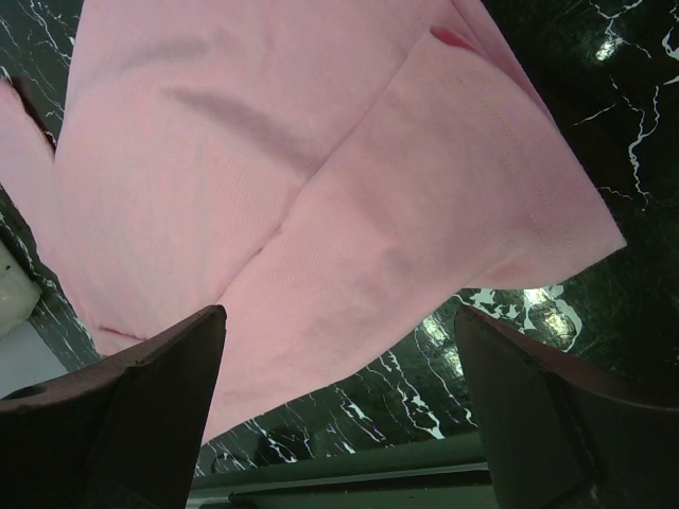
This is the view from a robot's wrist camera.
The camera is separated from the surface at (x=366, y=485) by 0.39 meters.
In this image, the depth of the surface at (x=123, y=297) is roughly 0.49 meters.
The camera is separated from the surface at (x=542, y=373) by 0.08 meters.
Between the surface at (x=490, y=426) and the surface at (x=645, y=372), the object deeper in the scene is the surface at (x=645, y=372).
From the viewpoint of this photo, the surface at (x=104, y=119) is 0.34 meters away.
From the lens, the cloth at (x=318, y=191) is about 0.25 meters away.
The distance from the camera to the surface at (x=641, y=116) comes out to 0.16 meters.
